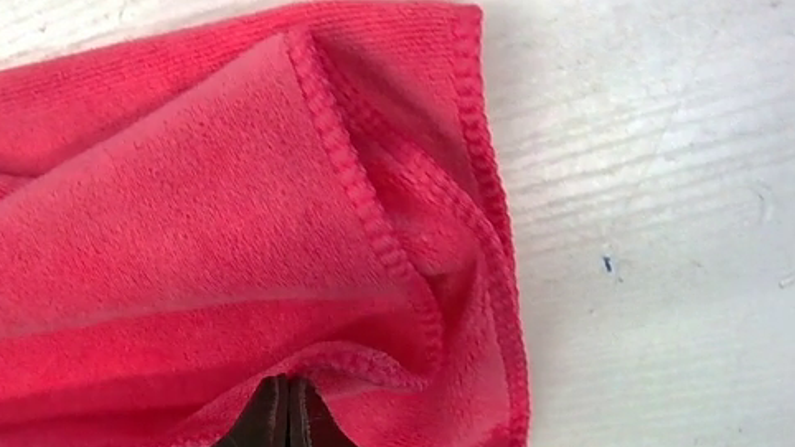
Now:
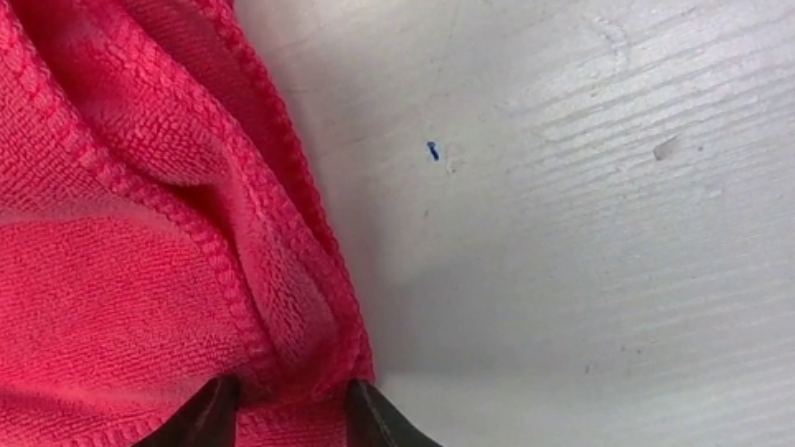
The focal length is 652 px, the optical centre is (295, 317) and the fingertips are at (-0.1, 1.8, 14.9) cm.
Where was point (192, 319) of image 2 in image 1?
[389, 385]
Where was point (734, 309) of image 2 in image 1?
out of view
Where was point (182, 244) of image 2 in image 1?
[408, 322]
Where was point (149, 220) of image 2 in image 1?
[397, 302]
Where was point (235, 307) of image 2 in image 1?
[428, 378]
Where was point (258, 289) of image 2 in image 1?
[455, 366]
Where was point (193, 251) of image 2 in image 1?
[414, 328]
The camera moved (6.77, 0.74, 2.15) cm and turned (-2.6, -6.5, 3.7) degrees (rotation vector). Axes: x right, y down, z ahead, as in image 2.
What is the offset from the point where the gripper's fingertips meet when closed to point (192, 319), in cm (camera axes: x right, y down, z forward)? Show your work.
In image 1: (389, 385)
Lens distortion: small
With the camera's turn undone = (389, 385) rotated by (2.6, 6.5, -3.7) degrees = (469, 348)
Shift in x = 469 − 192 = 277 px
Pixels from centre = 469 − 295 = 174 px
Depth = (focal length × move right − pixels from centre × move ahead) ÷ shift = (652 × 6.77 − 174 × 2.15) ÷ 277 = (4414.04 − 374.1) ÷ 277 = 4039.94 ÷ 277 = 14.6 cm
Right of the camera = (x − centre x) × depth ÷ focal length = (192 − 295) × 14.6 ÷ 652 = -2.3 cm
Down from the camera = (y − centre y) × depth ÷ focal length = (319 − 317) × 14.6 ÷ 652 = 0.0 cm
Offset = (right, down, depth) − fingertips = (-2.3, 0.0, 14.6) − (-0.1, 1.8, 14.9) = (-2.2, -1.8, -0.3) cm
Would closing now pinch that exact spot? maybe
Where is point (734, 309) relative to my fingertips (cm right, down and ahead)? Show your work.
In image 1: out of view, so can't triangulate
Depth by eye ≈ 13.2 cm
Right of the camera = (x − centre x) × depth ÷ focal length = (734 − 295) × 13.2 ÷ 652 = 8.9 cm
Down from the camera = (y − centre y) × depth ÷ focal length = (309 − 317) × 13.2 ÷ 652 = -0.2 cm
Offset = (right, down, depth) − fingertips = (8.9, -0.2, 13.2) − (-0.1, 1.8, 14.9) = (9.0, -2.0, -1.7) cm
Would closing now pinch that exact spot? no
